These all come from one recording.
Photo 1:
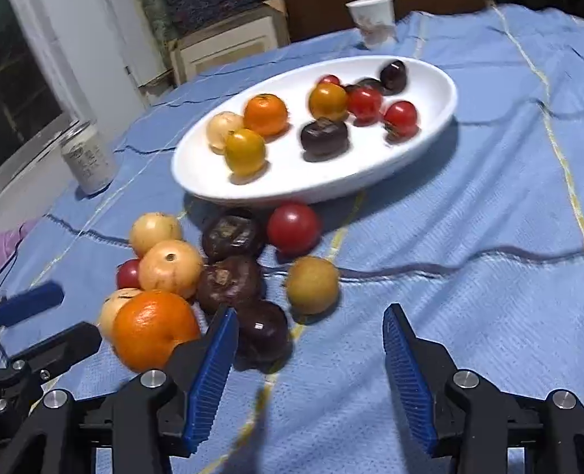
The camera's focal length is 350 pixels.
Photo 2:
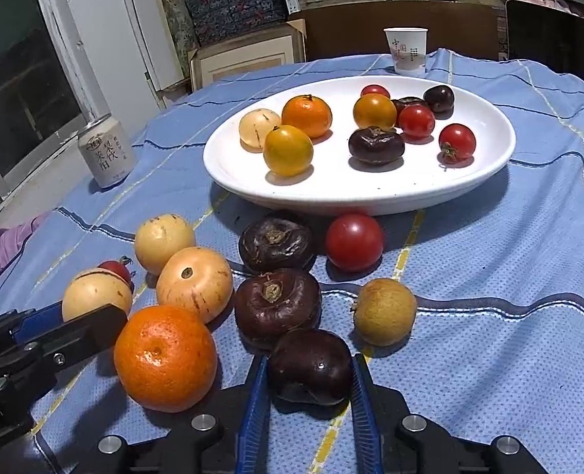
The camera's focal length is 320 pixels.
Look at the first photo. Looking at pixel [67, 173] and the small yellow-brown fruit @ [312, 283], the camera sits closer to the small yellow-brown fruit @ [312, 283].
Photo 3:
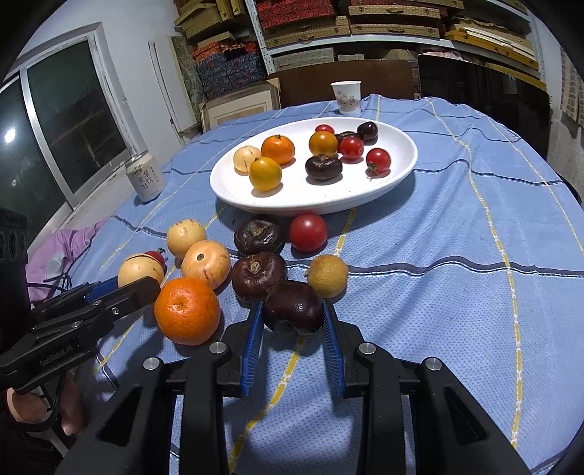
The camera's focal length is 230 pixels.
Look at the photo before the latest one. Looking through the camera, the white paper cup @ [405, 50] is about 17.2 inches away.
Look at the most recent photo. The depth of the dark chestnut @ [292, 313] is 4.2 inches.
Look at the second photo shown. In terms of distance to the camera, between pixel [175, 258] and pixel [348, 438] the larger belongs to pixel [175, 258].
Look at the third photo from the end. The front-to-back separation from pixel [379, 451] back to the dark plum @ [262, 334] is 1.4 inches.
